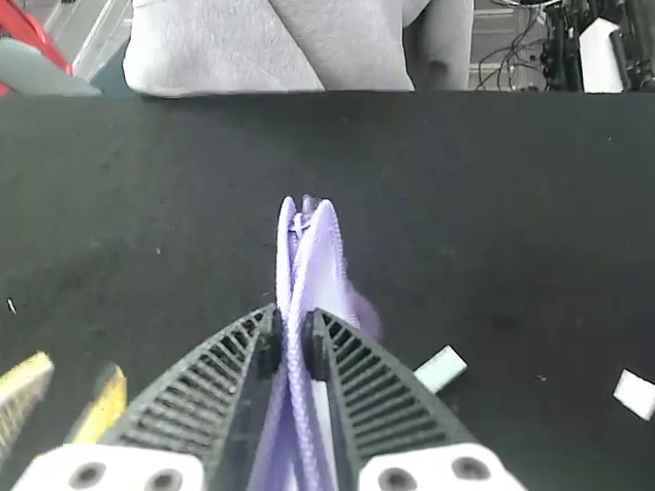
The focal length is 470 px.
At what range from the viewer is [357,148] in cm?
44.5

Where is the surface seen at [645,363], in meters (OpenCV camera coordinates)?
(0.217, 0.081, 0.322)

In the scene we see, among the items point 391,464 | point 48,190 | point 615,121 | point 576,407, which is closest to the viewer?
point 391,464

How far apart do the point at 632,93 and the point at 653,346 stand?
0.222 meters

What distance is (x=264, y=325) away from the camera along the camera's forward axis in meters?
0.127

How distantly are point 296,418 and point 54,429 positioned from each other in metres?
0.365

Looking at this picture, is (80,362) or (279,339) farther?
(80,362)

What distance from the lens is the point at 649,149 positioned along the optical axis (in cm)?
38.5

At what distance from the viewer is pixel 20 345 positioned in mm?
436

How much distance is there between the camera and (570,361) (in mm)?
333

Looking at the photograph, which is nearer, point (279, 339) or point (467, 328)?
point (279, 339)

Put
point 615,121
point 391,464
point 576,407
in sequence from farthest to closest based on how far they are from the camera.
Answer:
point 615,121, point 576,407, point 391,464

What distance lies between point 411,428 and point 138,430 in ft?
0.167

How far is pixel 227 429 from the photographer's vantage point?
8.9 cm

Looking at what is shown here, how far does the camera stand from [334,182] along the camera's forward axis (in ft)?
1.427

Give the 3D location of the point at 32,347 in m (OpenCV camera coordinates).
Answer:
(-0.273, 0.094, 0.432)

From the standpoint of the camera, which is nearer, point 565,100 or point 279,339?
point 279,339

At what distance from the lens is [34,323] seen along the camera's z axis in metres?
0.442

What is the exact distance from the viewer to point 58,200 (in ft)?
1.634

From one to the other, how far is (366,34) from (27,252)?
0.412 metres

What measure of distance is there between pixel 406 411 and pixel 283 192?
363 mm

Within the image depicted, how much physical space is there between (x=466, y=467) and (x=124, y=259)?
0.431 m

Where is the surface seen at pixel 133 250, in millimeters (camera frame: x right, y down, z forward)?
(-188, 4, 451)
